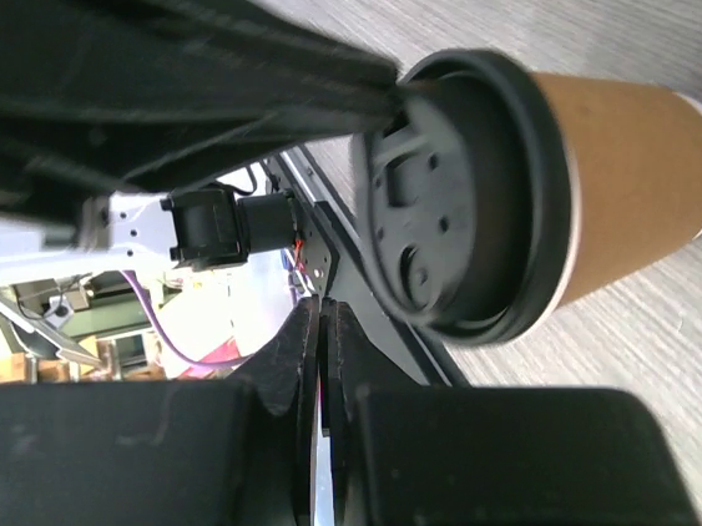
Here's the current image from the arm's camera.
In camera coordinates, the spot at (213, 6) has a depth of 10.2cm.
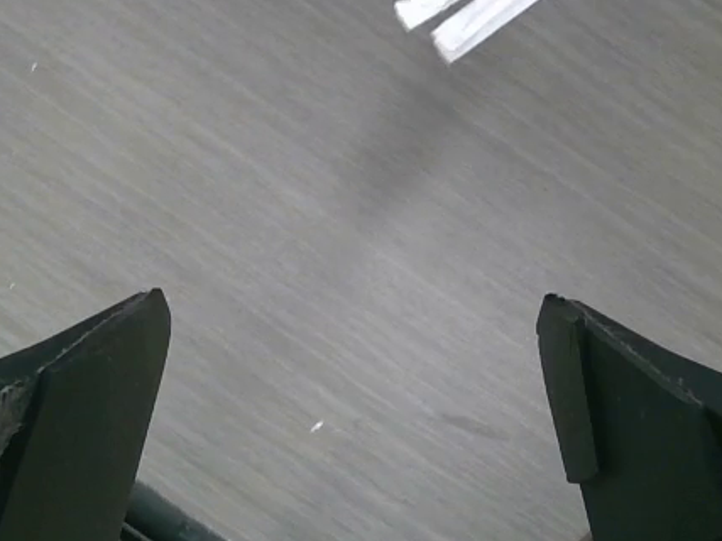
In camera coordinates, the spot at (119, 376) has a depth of 12.3cm.
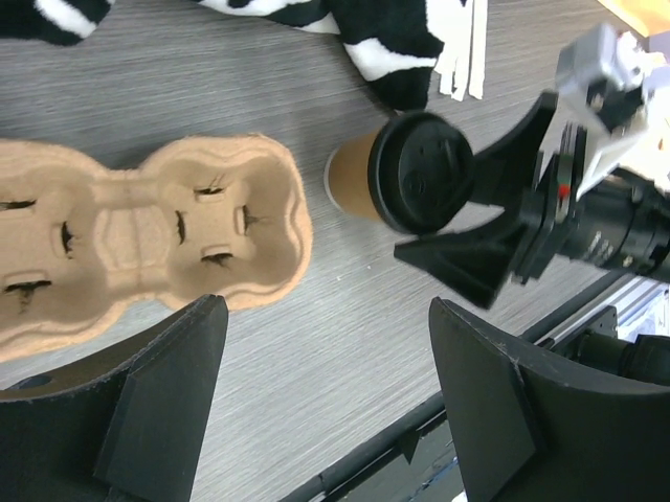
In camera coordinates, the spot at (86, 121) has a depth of 25.8cm.
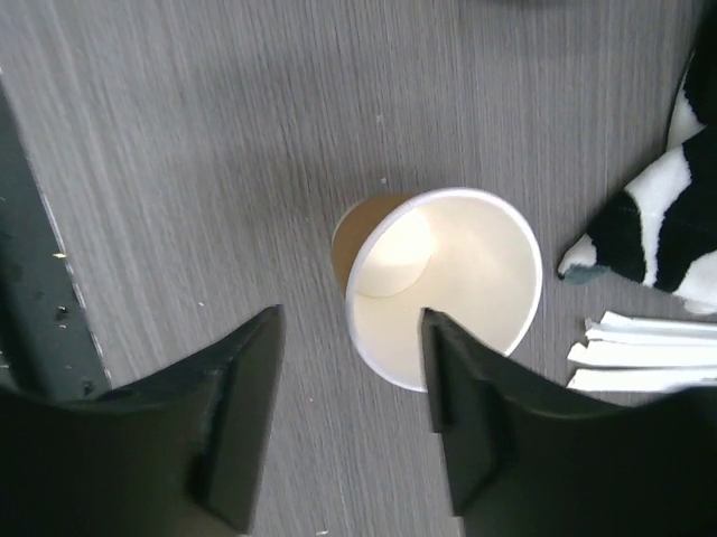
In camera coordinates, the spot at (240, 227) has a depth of 23.9cm.
